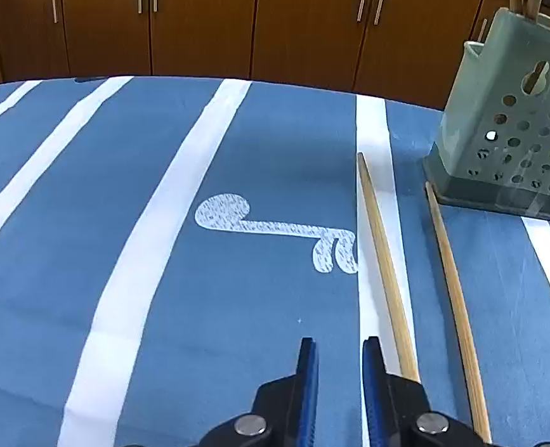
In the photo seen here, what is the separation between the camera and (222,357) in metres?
0.17

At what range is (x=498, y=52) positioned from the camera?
17.9cm

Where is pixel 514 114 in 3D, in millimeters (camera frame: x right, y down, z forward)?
(146, -72, 203)

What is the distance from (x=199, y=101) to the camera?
1.128ft

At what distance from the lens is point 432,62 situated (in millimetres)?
1259

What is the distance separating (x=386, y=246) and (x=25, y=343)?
21.2 cm

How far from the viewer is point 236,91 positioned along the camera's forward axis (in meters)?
0.36

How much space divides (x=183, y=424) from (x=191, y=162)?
183 mm

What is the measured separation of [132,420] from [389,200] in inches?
8.15

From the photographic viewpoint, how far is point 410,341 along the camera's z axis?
0.18 meters

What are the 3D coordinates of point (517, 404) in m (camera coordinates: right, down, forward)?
(0.118, 0.089, 0.150)

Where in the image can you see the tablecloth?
[87,285]

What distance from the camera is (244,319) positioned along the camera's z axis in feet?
0.61

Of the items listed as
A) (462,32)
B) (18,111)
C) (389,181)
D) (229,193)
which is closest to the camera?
(229,193)

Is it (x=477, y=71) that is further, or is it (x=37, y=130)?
(x=37, y=130)

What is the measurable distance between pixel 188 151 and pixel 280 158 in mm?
69

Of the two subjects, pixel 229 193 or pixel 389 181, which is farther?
pixel 389 181

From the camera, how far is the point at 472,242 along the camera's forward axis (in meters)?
0.23

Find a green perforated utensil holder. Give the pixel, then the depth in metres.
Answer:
(531, 126), 0.207 metres
